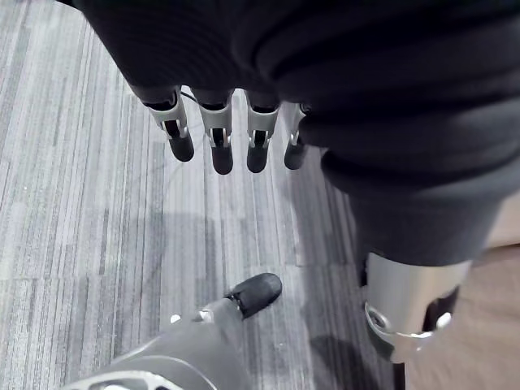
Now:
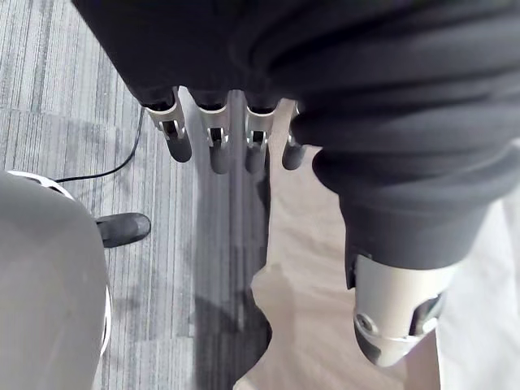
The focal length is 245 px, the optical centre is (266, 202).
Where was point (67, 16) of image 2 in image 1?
hidden
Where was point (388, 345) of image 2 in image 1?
on the gripper
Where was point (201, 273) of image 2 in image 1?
[305, 207]
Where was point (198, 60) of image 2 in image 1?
on the gripper
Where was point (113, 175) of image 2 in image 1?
hidden
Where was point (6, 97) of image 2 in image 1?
hidden
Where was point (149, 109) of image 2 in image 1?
on the gripper
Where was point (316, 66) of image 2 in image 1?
on the gripper
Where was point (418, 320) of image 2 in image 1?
on the gripper
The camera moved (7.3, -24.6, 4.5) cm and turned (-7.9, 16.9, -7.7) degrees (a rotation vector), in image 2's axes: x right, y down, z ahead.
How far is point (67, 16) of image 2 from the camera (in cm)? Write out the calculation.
Same point in image 1: hidden, so can't triangulate
Depth by eye: about 55.5 cm
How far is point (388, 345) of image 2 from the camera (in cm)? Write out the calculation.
Same point in image 1: it moves with the camera, so can't triangulate
Depth by eye: about 8.8 cm
